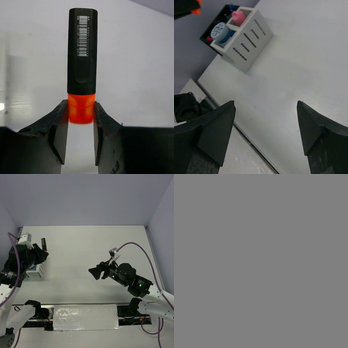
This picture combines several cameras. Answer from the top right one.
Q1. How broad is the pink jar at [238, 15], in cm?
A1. 4.5 centimeters

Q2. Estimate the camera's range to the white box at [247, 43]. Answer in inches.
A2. 20.0 inches

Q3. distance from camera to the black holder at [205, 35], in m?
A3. 0.584 meters

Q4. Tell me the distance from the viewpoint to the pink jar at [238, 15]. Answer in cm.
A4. 47.0 centimeters

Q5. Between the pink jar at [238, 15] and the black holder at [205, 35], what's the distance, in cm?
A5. 20.0 centimeters

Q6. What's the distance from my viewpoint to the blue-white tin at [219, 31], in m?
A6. 0.458 meters

